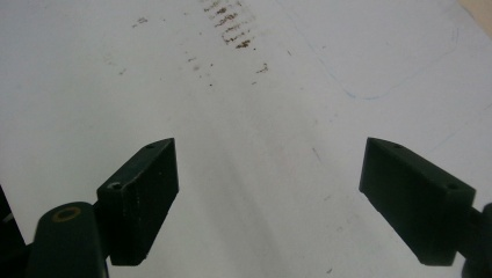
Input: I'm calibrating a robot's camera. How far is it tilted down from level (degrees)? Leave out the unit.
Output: 74
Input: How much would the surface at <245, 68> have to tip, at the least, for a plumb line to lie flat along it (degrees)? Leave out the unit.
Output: 90
